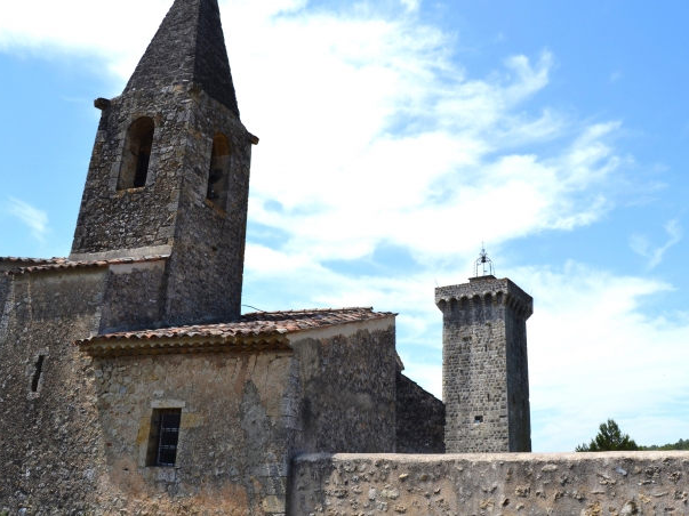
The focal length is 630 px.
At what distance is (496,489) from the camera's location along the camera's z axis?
6168 mm

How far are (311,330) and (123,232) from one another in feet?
15.0

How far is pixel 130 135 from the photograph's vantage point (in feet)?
39.2

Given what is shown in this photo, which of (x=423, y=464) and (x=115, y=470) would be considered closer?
(x=423, y=464)

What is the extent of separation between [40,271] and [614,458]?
8332mm

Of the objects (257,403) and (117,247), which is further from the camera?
(117,247)

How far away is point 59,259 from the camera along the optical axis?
1158 cm

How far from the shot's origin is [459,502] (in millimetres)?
6332

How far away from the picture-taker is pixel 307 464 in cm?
738

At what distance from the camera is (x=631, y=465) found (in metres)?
5.57

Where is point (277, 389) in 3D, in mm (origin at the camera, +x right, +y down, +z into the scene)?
(-819, 1609, 7758)

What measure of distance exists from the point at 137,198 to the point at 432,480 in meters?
7.23

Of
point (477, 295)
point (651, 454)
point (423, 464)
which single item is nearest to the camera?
point (651, 454)

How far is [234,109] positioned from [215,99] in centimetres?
87

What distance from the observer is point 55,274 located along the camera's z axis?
9730mm

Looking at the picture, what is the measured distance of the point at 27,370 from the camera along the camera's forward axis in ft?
31.2

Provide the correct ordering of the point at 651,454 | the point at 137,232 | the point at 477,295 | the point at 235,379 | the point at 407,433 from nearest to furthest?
1. the point at 651,454
2. the point at 235,379
3. the point at 137,232
4. the point at 407,433
5. the point at 477,295

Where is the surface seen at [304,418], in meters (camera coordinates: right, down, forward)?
(-0.50, 2.02, 7.99)

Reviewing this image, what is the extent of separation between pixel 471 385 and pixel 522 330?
4.70 m

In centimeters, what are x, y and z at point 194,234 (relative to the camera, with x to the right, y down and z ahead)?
(-258, -40, 1102)

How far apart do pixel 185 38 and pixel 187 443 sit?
823 cm

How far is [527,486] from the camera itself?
6.00 metres
